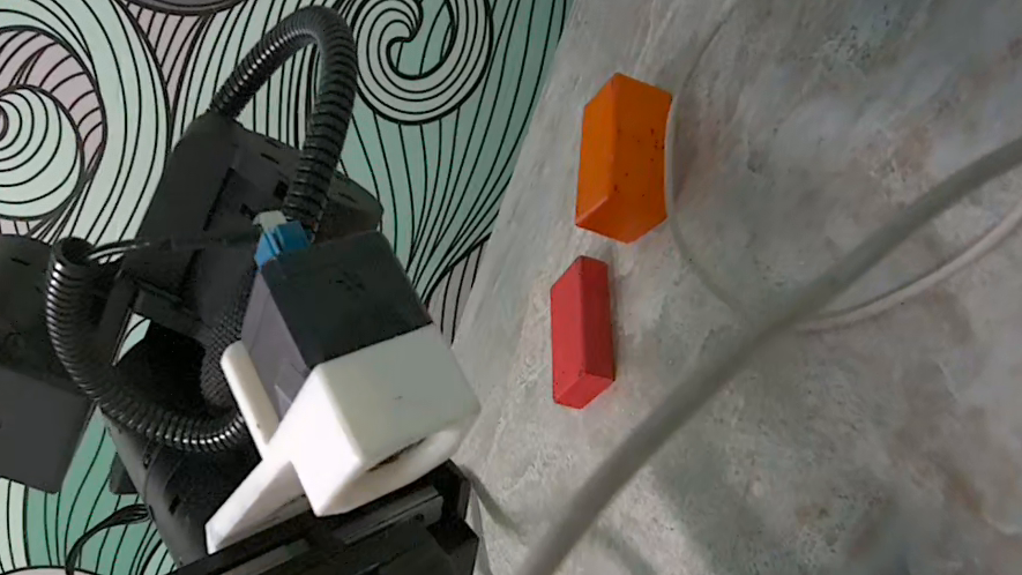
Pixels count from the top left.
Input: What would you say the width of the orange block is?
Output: 3.4 cm
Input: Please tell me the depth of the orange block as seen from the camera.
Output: 32.7 cm
